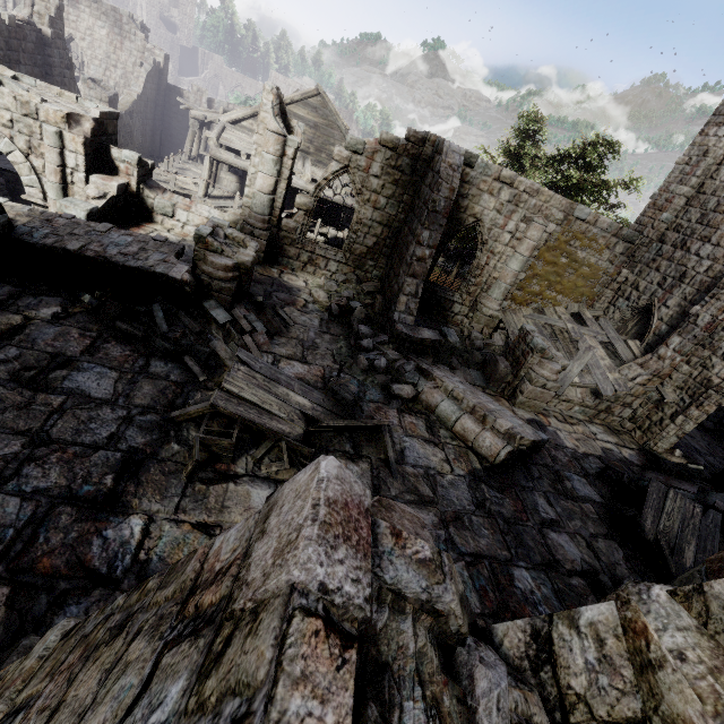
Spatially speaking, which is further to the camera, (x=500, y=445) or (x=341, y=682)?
(x=500, y=445)

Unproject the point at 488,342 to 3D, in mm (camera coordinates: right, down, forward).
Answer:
(4854, -762, 13930)

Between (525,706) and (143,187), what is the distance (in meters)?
15.7

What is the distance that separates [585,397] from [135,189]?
17217 millimetres

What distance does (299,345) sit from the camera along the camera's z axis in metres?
10.0

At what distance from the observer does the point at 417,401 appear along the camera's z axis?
9.84 metres

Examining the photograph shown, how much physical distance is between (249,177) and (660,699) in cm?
1422

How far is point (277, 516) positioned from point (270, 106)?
13207 millimetres

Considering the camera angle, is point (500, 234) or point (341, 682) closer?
point (341, 682)

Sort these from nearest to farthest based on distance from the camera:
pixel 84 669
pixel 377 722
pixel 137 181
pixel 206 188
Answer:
pixel 377 722 < pixel 84 669 < pixel 137 181 < pixel 206 188

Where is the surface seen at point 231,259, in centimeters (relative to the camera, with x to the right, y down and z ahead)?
(-320, -251, 886)

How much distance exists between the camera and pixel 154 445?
5.96 meters

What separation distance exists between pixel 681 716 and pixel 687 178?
727 inches

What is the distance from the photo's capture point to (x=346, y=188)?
1908 cm

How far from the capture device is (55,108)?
10297 mm

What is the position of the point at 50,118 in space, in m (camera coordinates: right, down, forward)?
(-8.95, -7.00, 10.39)

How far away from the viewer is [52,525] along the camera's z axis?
454 cm

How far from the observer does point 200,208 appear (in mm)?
13352

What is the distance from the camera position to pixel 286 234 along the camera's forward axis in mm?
13703

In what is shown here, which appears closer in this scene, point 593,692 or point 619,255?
point 593,692

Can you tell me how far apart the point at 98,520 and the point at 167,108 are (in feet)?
123

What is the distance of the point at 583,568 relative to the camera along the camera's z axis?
7.21 m

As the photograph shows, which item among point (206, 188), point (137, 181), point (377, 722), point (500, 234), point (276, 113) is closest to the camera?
point (377, 722)
